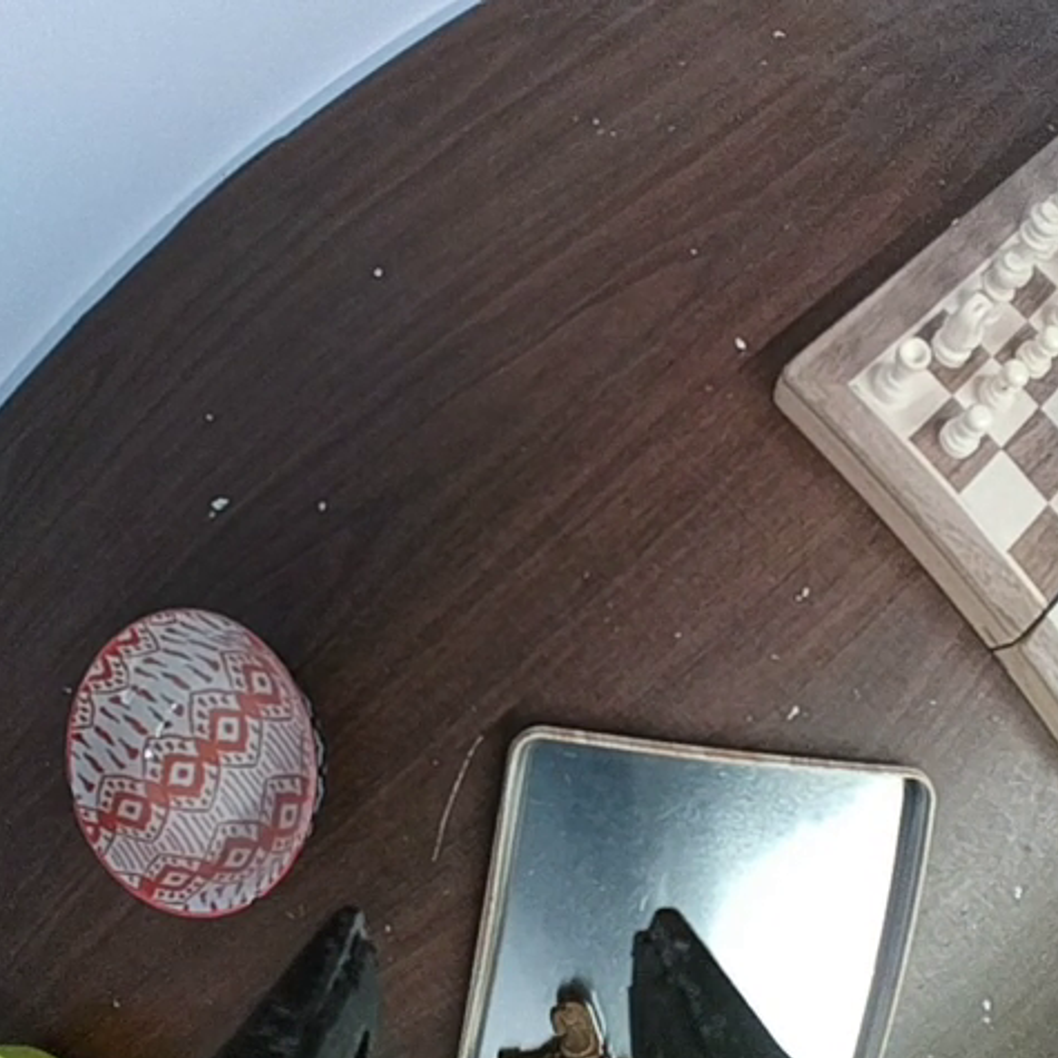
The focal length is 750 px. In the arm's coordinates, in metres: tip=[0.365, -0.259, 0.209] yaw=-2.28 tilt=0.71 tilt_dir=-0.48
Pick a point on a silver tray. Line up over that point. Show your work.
Silver tray: pixel (791, 858)
Spot straight below the gripper: (601, 822)
Offset right in the picture: about 0.076 m
Offset up in the picture: about -0.018 m
Picture right, in the arm's axes = (cos(yaw), sin(yaw)) = (cos(-2.28), sin(-2.28)) = (-0.651, -0.759)
Picture up, in the arm's axes = (-sin(yaw), cos(yaw)) = (0.759, -0.651)
Move = offset right * picture right + offset up * picture up = 0.076 * (-0.651, -0.759) + (-0.018) * (0.759, -0.651) = (-0.063, -0.046) m
New position = tip + move = (0.365, -0.259) + (-0.063, -0.046) = (0.302, -0.305) m
Distance to move = sqrt((-0.063)^2 + (-0.046)^2) = 0.078 m
Already lined up (within 0.02 m)? 0.078 >= 0.02, so no
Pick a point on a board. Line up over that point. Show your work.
Board: pixel (1047, 533)
Spot straight below the gripper: (601, 822)
Offset right in the picture: about 0.188 m
Offset up in the picture: about 0.101 m
Picture right, in the arm's axes = (cos(yaw), sin(yaw)) = (cos(-2.28), sin(-2.28)) = (-0.651, -0.759)
Picture up, in the arm's axes = (-sin(yaw), cos(yaw)) = (0.759, -0.651)
Move = offset right * picture right + offset up * picture up = 0.188 * (-0.651, -0.759) + 0.101 * (0.759, -0.651) = (-0.046, -0.208) m
New position = tip + move = (0.365, -0.259) + (-0.046, -0.208) = (0.319, -0.467) m
Distance to move = sqrt((-0.046)^2 + (-0.208)^2) = 0.213 m
Already lined up (within 0.02 m)? 0.213 >= 0.02, so no
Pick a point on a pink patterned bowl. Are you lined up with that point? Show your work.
Pink patterned bowl: pixel (192, 740)
Spot straight below the gripper: (601, 822)
Offset right in the picture: about -0.176 m
Offset up in the picture: about 0.028 m
Picture right, in the arm's axes = (cos(yaw), sin(yaw)) = (cos(-2.28), sin(-2.28)) = (-0.651, -0.759)
Picture up, in the arm's axes = (-sin(yaw), cos(yaw)) = (0.759, -0.651)
Move = offset right * picture right + offset up * picture up = -0.176 * (-0.651, -0.759) + 0.028 * (0.759, -0.651) = (0.136, 0.115) m
New position = tip + move = (0.365, -0.259) + (0.136, 0.115) = (0.501, -0.144) m
Distance to move = sqrt(0.136^2 + 0.115^2) = 0.178 m
Lined up (within 0.02 m)? 0.178 >= 0.02, so no
